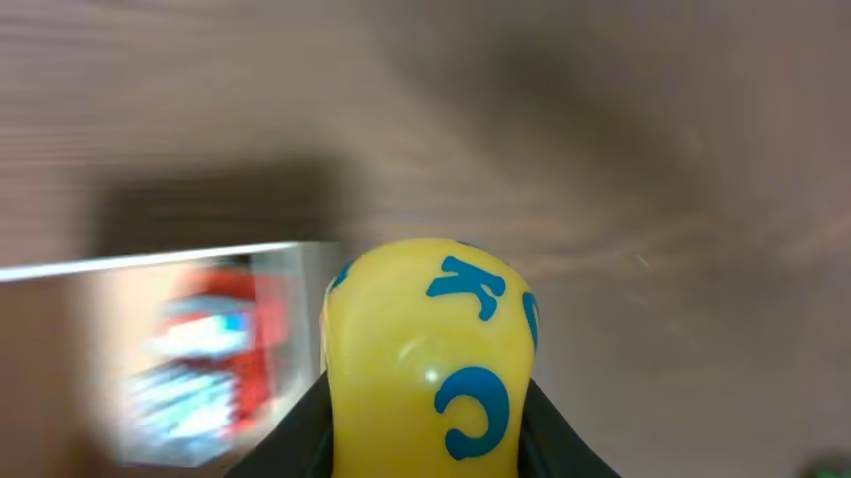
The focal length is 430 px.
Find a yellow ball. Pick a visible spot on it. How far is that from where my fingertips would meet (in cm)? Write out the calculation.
Where the fingertips would meet: at (420, 395), depth ≈ 9.5 cm
Yellow ball: at (430, 327), depth ≈ 6.8 cm
Ahead = object depth − fingertip depth = 6.8 − 9.5 = -2.7 cm
Right of the fingertips ≈ 0.2 cm
Down from the fingertips ≈ -2.1 cm
Total distance = √(ahead² + right² + down²) = √((-2.7)² + 0.2² + (-2.1)²) = 3.4 cm
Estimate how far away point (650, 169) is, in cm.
31.1
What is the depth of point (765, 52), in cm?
31.2
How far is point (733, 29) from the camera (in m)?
0.31
